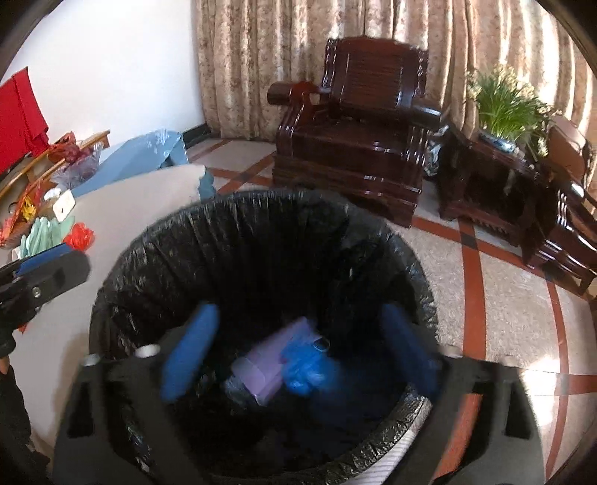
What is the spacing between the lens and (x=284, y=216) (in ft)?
0.977

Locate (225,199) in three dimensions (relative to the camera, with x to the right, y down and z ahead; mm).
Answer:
(-98, -60, 288)

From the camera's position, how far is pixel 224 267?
33.1cm

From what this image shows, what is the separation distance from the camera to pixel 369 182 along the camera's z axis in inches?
39.49

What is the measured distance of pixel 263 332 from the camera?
38.5 cm

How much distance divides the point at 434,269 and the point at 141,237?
98.0 cm

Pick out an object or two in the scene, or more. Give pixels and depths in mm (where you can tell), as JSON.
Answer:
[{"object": "trash bin", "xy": [261, 231], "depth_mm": 314}, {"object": "pink mask", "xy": [272, 354]}]

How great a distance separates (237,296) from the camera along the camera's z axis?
1.182 feet

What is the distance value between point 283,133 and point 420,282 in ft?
3.587

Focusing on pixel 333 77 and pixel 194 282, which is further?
pixel 333 77

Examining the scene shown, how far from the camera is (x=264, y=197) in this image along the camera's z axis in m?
0.291

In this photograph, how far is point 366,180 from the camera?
1.006 metres

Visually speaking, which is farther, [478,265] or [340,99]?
[340,99]

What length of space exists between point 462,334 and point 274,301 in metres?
0.697

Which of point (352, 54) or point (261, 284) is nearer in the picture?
point (261, 284)

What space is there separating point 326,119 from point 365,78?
1.367 ft

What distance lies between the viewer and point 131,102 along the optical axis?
1320 mm

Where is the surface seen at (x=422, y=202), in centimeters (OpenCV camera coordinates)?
(73.3, -25.0, 121.4)
